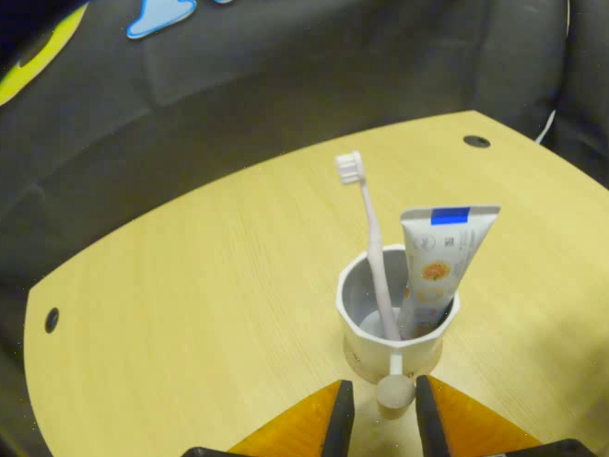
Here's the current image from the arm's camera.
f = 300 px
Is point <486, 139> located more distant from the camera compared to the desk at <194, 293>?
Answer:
Yep.
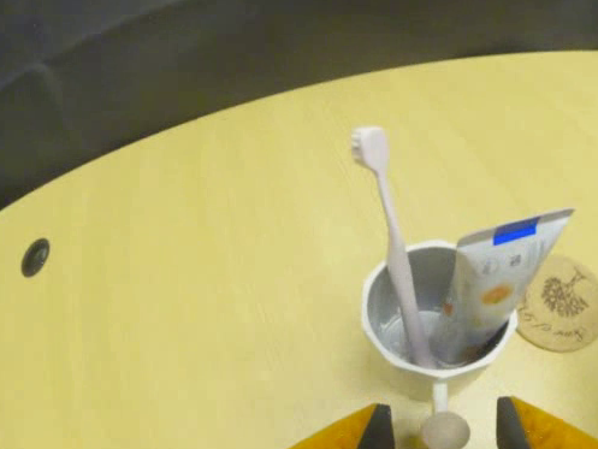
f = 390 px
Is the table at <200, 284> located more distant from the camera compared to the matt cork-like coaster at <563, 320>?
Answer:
Yep.
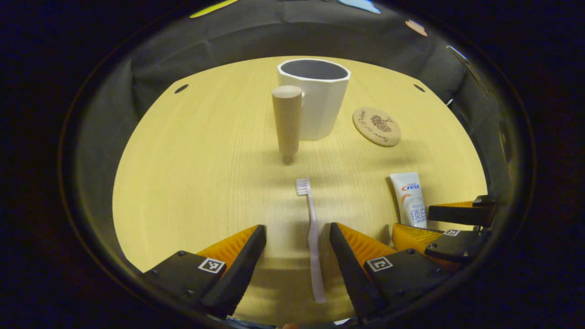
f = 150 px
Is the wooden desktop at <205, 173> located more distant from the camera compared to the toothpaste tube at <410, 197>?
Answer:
Yep.
